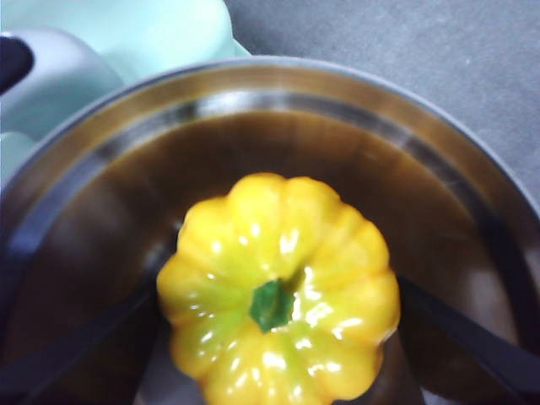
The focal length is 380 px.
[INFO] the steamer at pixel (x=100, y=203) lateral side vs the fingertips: left
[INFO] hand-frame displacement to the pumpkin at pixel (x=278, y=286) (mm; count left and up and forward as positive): (+1, +17, -22)
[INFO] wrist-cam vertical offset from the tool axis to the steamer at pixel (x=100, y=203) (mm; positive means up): +31
